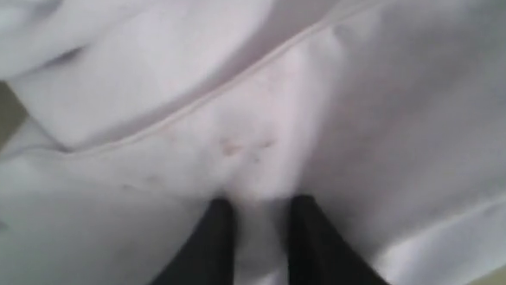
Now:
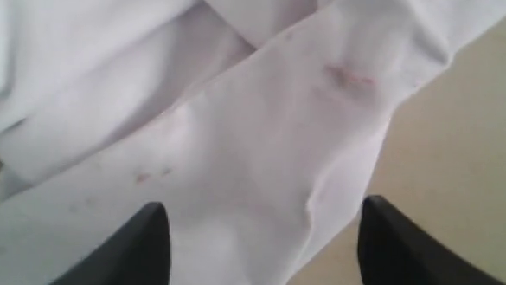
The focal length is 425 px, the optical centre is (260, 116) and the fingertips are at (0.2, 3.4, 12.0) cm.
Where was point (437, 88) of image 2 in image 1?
out of view
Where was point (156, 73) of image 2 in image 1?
[265, 1]
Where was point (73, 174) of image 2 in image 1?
[134, 140]
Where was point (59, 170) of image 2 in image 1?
[115, 133]
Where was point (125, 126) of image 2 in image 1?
[213, 76]
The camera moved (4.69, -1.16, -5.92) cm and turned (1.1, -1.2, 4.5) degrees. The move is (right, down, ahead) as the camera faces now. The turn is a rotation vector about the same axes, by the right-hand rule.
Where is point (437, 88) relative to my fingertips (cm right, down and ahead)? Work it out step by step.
Same point in image 1: out of view, so can't triangulate
Estimated depth: about 15.2 cm
Right of the camera = (x - centre x) * depth / focal length = (437 - 260) * 15.2 / 425 = 6.3 cm
Down from the camera = (y - centre y) * depth / focal length = (88 - 116) * 15.2 / 425 = -1.0 cm
From the fingertips = (right, down, depth) - fingertips = (6.3, -1.0, 15.2) - (0.2, 3.4, 12.0) = (6.1, -4.4, 3.2) cm
Would the fingertips close on that exact spot? no
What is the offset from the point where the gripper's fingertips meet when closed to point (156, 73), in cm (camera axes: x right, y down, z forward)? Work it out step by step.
Same point in image 1: (265, 1)
Lens distortion: small
Without the rotation = (265, 1) rotated by (-1.1, 1.2, -4.5) degrees = (265, 9)
Parallax in x = 265 - 156 = 109 px
Pixels from centre = 265 - 260 = 5 px
Depth = (focal length * move right - pixels from centre * move ahead) / parallax = (425 * 4.69 - 5 * (-5.92)) / 109 = (1993.25 - (-29.6)) / 109 = 2022.85 / 109 = 18.6 cm
Right of the camera = (x - centre x) * depth / focal length = (156 - 260) * 18.6 / 425 = -4.6 cm
Down from the camera = (y - centre y) * depth / focal length = (73 - 116) * 18.6 / 425 = -1.9 cm
From the fingertips = (right, down, depth) - fingertips = (-4.6, -1.9, 18.6) - (0.2, 3.4, 12.0) = (-4.8, -5.3, 6.6) cm
Would the fingertips close on that exact spot? no
